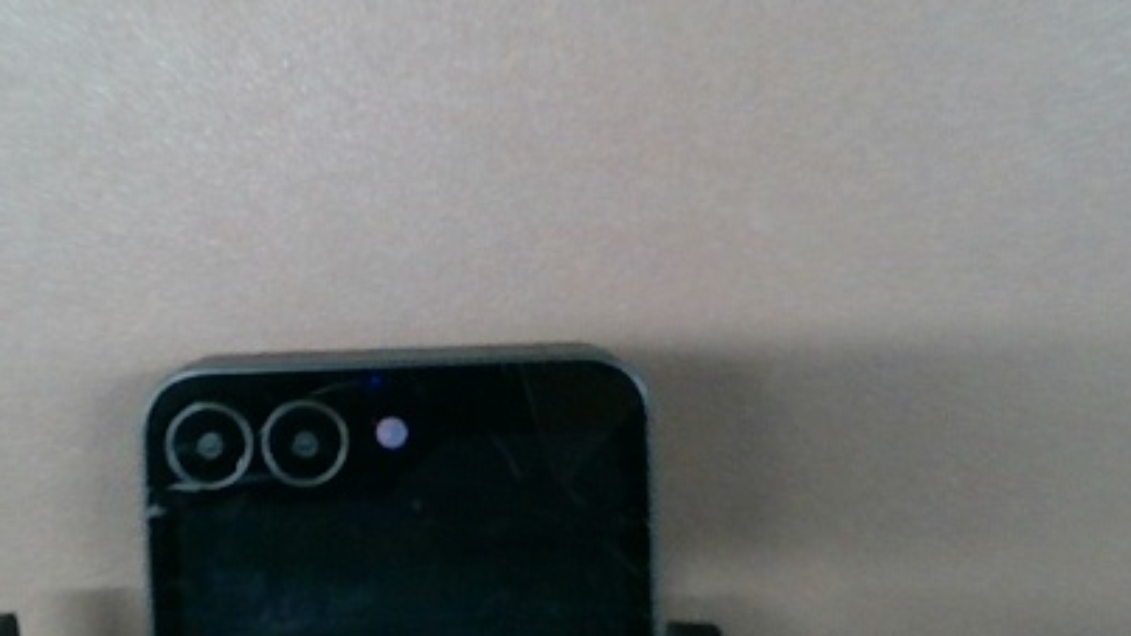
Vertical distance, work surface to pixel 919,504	0.0 cm
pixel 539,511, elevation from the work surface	1.5 cm
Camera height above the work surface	16.5 cm
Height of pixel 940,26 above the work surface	0.0 cm
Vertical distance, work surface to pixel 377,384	1.5 cm
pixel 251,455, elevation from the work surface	1.5 cm
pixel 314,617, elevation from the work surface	1.5 cm
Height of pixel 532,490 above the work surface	1.5 cm
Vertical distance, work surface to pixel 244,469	1.5 cm
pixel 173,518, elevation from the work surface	1.5 cm
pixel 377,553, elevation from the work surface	1.5 cm
